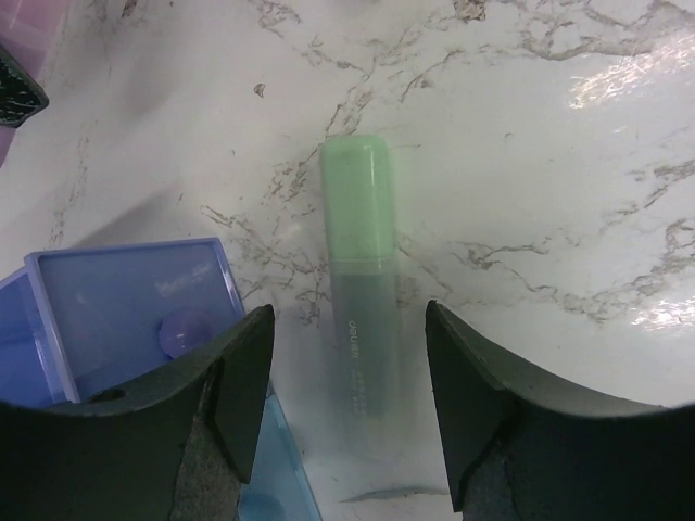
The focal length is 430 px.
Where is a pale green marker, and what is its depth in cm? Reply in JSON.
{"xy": [355, 168], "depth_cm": 14.4}
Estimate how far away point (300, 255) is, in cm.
17.2
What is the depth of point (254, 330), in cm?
11.9
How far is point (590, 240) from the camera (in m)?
0.13
